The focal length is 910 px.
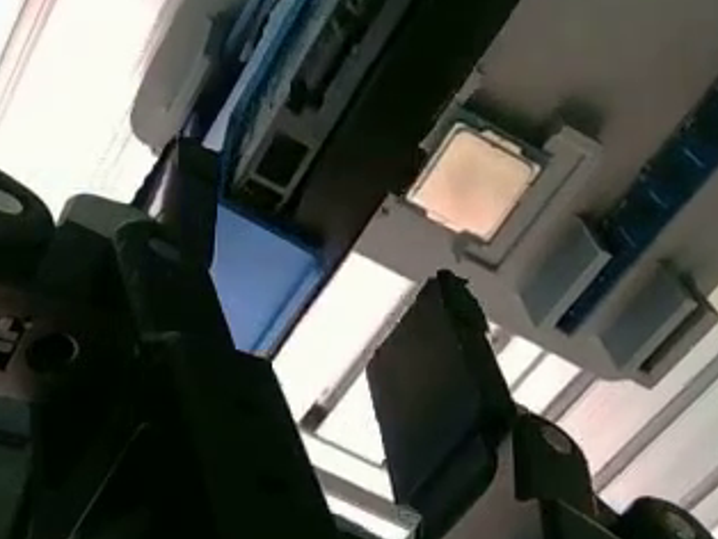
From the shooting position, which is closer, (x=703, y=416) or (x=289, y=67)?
(x=289, y=67)

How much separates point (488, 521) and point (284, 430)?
3.8cm

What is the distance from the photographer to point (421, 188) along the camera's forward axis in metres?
0.295

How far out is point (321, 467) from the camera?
37.6 cm

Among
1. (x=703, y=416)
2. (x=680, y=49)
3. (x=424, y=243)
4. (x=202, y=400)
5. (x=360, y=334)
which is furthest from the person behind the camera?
(x=703, y=416)

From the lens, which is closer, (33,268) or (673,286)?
(33,268)

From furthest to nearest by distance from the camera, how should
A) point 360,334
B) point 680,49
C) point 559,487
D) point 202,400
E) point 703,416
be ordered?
point 703,416 → point 360,334 → point 680,49 → point 559,487 → point 202,400

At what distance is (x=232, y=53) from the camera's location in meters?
0.260

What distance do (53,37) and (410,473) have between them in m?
0.211

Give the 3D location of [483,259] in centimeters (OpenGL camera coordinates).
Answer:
(4.1, 0.3, -31.3)

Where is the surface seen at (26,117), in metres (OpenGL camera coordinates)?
(-0.112, 0.051, -0.296)

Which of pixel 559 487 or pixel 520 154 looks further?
pixel 520 154

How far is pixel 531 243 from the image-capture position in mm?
311

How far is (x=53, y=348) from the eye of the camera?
0.102m

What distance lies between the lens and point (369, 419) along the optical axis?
366 mm

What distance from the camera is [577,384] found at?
36.6 cm

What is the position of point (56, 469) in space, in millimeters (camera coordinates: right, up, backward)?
(-35, -23, -102)

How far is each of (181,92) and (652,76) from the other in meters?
0.146

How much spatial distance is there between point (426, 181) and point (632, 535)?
18.4 cm

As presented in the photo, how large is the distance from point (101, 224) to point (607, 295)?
21.8 cm

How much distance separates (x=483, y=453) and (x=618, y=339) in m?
0.222

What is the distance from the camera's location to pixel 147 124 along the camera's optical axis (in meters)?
0.287

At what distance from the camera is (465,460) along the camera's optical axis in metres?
0.126
